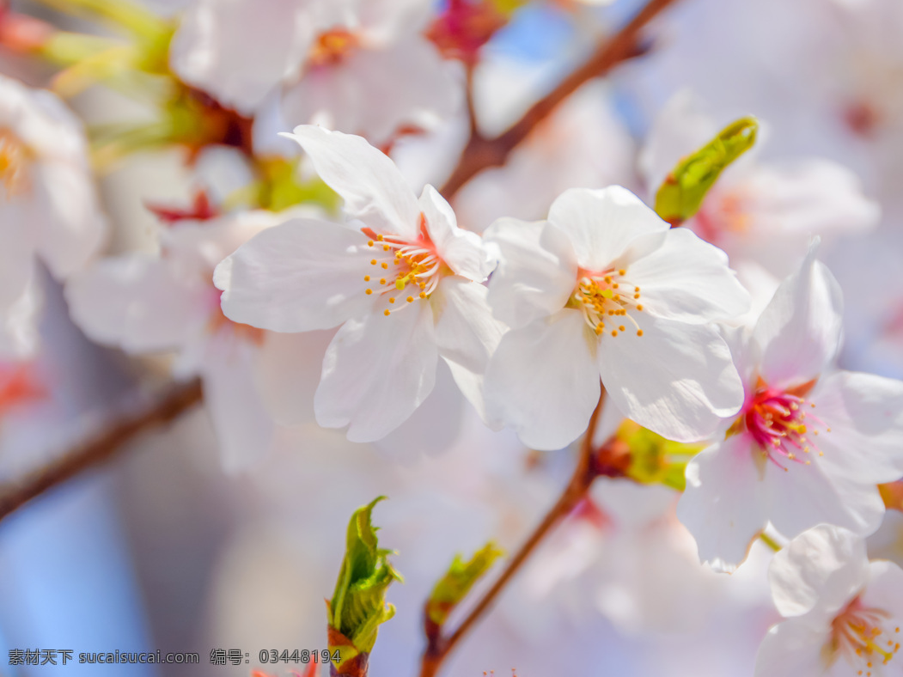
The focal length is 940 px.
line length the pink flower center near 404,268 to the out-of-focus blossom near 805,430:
0.057 m
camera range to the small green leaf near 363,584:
0.110 m
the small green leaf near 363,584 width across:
0.008 m
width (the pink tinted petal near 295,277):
0.014 m
